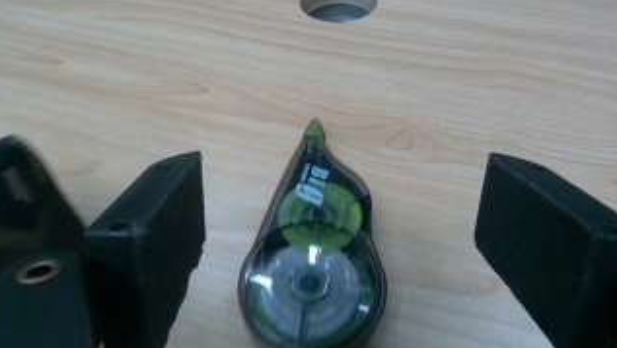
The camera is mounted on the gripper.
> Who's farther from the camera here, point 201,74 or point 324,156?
Point 201,74
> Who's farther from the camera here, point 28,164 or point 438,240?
Point 438,240
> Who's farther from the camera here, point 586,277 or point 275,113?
Point 275,113
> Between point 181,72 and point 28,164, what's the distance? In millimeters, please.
123 millimetres
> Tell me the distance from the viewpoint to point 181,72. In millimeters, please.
233 millimetres
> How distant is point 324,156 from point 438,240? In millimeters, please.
55 millimetres
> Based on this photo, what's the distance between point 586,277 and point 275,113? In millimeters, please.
160 millimetres
